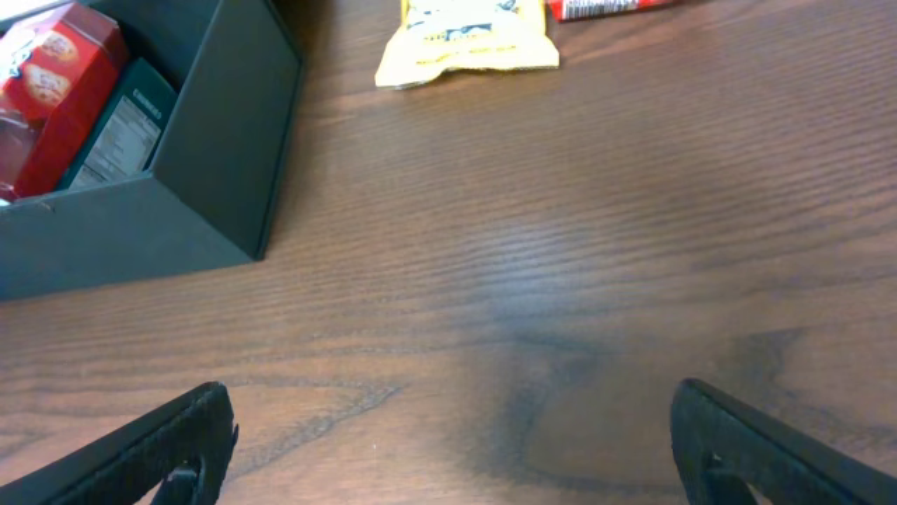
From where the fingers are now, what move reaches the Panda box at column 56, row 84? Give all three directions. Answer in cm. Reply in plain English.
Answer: 23.8 cm to the left, 4.9 cm up and 21.8 cm forward in the gripper frame.
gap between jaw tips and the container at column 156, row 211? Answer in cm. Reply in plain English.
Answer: Looks like 18.2 cm.
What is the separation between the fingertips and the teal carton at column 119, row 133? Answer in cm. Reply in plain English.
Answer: Distance is 32.1 cm.
